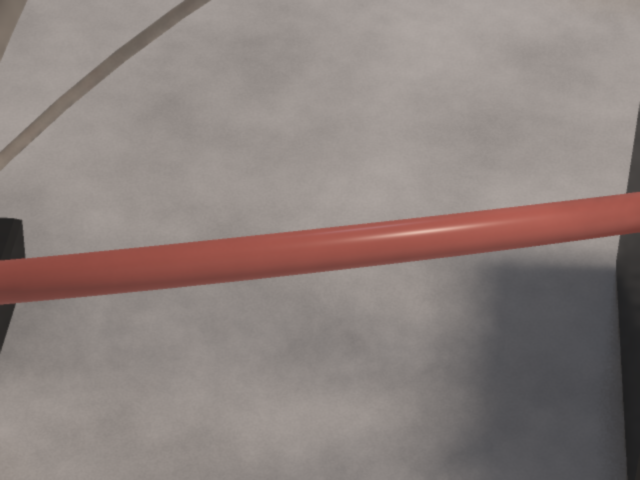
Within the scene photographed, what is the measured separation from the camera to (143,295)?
2.184 ft

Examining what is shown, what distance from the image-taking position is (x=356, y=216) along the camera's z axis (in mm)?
702

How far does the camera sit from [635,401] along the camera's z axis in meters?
0.594

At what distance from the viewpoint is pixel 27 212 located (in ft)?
2.295

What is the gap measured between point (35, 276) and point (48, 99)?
0.288m

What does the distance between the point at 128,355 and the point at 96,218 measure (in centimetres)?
7.3

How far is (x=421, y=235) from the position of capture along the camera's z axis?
1.596 feet

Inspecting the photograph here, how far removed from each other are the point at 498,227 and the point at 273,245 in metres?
0.059

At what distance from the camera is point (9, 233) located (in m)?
0.649

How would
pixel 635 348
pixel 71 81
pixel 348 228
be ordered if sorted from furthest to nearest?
1. pixel 71 81
2. pixel 635 348
3. pixel 348 228

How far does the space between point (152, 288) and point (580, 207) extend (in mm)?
114

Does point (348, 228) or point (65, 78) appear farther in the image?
point (65, 78)

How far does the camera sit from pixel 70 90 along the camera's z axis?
0.616m

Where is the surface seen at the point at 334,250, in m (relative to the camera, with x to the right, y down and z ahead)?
(0.003, 0.003, 0.479)

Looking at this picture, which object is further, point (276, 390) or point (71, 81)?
point (71, 81)

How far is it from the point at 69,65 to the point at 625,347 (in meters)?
0.260

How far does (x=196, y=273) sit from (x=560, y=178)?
0.906ft

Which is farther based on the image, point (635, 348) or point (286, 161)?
point (286, 161)

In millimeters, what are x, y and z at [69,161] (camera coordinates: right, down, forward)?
(-91, -28, 724)

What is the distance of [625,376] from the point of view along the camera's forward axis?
626mm

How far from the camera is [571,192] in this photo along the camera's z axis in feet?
2.351

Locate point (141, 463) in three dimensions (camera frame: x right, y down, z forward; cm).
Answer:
(-5.4, 6.7, 60.4)

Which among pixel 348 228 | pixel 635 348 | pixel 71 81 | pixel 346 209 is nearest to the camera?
pixel 348 228
